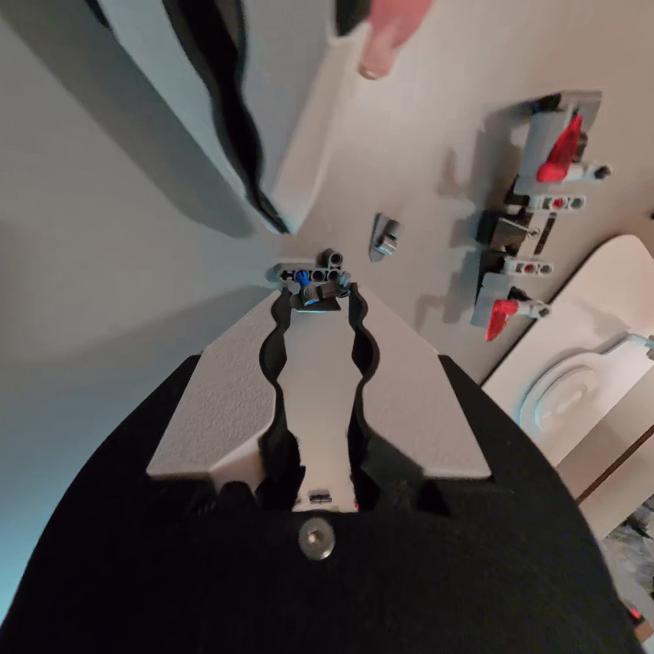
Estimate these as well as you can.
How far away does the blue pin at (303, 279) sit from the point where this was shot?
I'd say 14.2 cm.
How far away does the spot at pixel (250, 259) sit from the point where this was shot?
I'd say 14.3 cm.
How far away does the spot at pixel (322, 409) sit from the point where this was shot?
I'd say 19.7 cm.
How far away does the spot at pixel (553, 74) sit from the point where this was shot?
I'd say 14.9 cm.
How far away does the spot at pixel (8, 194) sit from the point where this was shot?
I'd say 10.7 cm.
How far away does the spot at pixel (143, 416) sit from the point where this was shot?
I'd say 7.3 cm.
